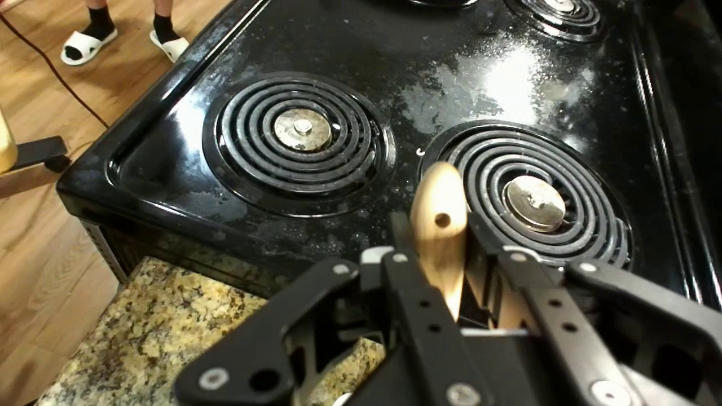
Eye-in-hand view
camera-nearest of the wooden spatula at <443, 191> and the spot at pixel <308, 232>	The wooden spatula at <443, 191>
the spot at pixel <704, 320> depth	10 cm
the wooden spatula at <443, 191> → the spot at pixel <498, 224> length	23 cm
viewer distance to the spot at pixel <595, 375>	7 cm
